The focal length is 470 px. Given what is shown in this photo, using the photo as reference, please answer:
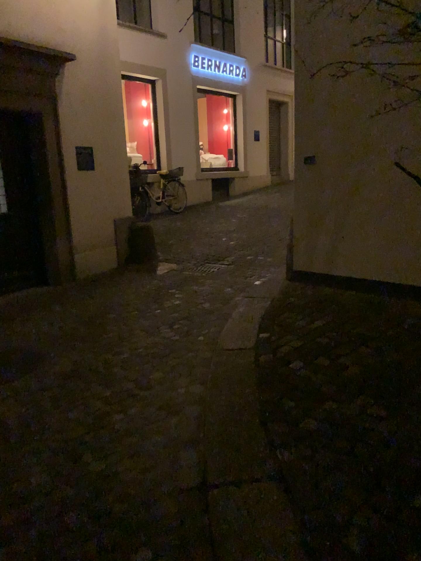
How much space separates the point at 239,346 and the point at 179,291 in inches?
68.0

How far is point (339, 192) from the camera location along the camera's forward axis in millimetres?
4156

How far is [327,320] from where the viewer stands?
349cm

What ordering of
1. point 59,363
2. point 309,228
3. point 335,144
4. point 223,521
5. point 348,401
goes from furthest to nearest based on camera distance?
1. point 309,228
2. point 335,144
3. point 59,363
4. point 348,401
5. point 223,521

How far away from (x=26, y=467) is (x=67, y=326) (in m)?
1.98

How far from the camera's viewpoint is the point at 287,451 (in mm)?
2002

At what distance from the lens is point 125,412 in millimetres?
2566

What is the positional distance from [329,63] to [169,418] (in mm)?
3225

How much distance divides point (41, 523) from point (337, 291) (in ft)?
10.2

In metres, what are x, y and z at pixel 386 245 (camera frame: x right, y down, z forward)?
(1.48, -0.24, 3.91)

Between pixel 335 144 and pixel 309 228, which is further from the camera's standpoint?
pixel 309 228

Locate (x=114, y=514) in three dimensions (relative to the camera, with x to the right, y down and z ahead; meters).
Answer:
(-0.37, 0.94, 1.81)

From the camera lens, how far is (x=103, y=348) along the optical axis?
3.48m

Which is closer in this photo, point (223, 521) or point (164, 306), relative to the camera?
point (223, 521)

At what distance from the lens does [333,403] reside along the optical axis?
7.55ft

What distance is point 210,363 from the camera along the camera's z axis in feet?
9.96

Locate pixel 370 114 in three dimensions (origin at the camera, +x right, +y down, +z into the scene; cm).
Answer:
(132, -132, 381)

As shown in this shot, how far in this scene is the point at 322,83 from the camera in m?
4.05

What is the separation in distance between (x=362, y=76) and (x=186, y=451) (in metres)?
3.24

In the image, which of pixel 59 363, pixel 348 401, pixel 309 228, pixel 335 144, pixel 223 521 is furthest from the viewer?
pixel 309 228

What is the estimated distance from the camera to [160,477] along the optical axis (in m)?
2.04

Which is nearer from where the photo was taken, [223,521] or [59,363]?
[223,521]

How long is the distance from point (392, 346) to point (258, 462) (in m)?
1.38
